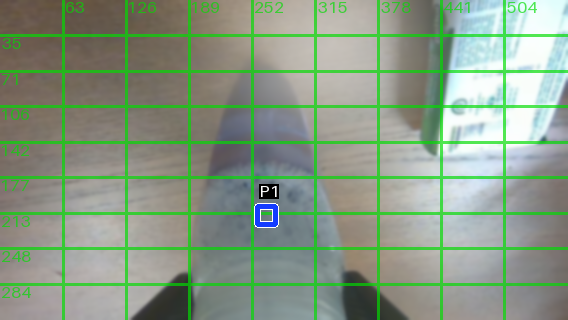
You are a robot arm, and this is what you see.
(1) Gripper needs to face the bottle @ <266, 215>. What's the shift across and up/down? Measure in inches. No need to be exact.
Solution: left: 0, up: 1
